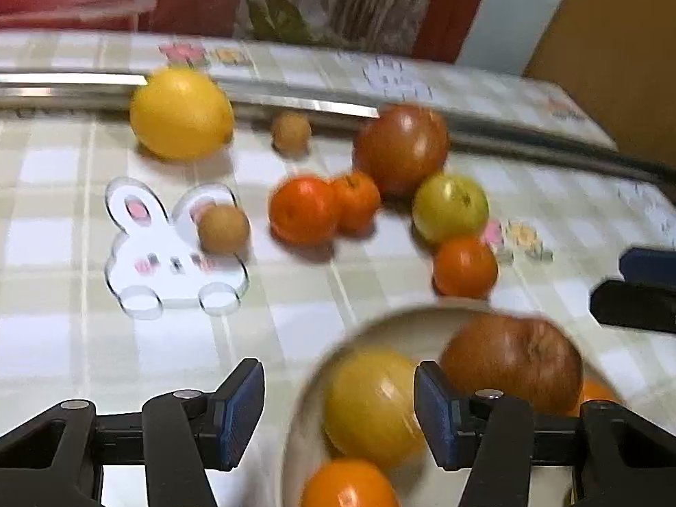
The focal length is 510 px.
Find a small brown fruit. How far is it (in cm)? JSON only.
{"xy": [223, 227], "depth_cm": 24.3}
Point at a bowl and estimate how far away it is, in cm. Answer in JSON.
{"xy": [421, 331], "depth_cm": 23.6}
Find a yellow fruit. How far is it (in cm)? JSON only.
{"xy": [181, 115], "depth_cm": 26.6}
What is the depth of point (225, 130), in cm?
28.5
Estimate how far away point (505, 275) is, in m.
0.317
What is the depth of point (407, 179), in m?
0.308
